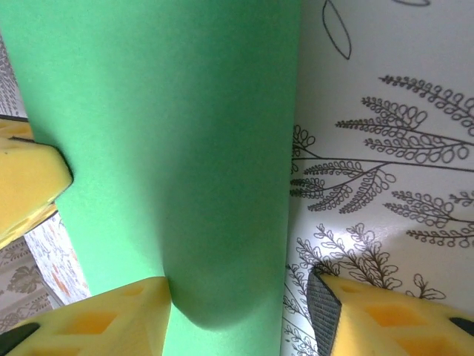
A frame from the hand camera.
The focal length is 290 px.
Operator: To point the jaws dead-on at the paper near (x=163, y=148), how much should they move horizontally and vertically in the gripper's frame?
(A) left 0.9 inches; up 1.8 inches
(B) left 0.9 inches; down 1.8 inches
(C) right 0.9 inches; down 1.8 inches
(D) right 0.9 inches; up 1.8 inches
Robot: (A) left 0.9 inches; up 1.8 inches
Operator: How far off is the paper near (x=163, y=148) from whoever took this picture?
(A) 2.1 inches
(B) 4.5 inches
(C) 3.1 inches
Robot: (C) 3.1 inches
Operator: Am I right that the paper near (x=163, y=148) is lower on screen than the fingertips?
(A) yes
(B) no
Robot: (B) no
